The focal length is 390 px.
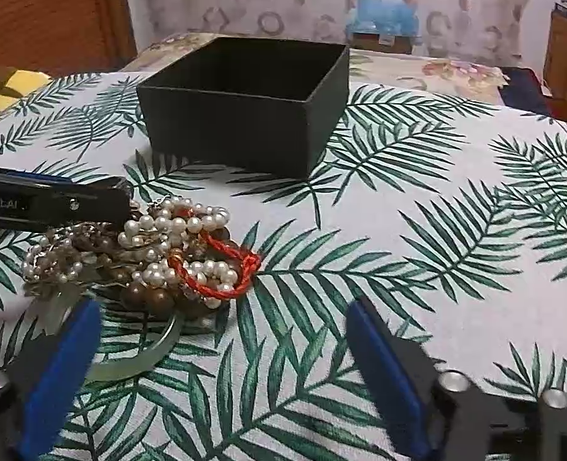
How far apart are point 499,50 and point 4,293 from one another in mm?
2265

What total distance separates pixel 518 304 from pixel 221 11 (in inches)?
88.66

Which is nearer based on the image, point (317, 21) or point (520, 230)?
point (520, 230)

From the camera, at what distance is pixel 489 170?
259 millimetres

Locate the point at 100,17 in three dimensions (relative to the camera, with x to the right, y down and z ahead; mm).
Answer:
(-640, -769, 1133)

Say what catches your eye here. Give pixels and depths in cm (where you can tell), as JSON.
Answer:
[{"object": "red cord bracelet", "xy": [218, 276]}, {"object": "table", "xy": [477, 282], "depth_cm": 18.7}, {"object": "pale green bangle", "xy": [137, 358]}]

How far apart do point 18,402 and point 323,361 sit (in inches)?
4.89

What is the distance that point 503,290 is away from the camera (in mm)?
182

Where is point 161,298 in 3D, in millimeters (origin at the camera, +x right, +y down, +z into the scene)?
(-53, 31, 162)

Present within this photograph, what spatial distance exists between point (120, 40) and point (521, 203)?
149.0 centimetres

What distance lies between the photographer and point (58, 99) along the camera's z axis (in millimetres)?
392

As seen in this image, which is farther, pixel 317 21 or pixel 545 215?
pixel 317 21

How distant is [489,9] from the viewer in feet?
5.21

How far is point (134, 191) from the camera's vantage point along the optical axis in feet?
0.82

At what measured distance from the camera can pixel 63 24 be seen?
973mm

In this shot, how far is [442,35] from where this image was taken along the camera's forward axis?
5.821 feet

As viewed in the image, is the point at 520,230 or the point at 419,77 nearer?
the point at 520,230

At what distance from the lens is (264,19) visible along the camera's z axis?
6.407 ft
